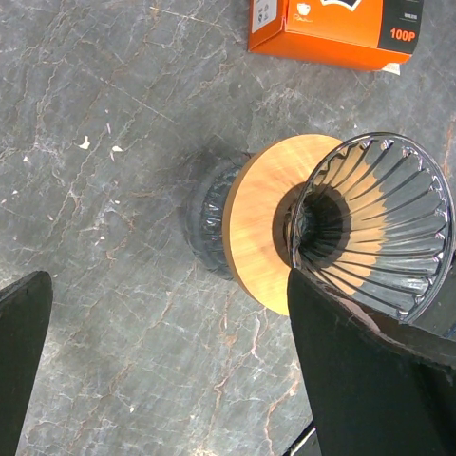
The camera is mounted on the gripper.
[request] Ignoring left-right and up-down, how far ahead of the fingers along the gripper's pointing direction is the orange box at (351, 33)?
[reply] 24.2 cm
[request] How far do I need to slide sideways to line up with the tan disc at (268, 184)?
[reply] right: 6.2 cm
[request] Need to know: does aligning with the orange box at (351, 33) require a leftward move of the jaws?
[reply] no
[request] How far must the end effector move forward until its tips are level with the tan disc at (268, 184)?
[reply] 10.2 cm
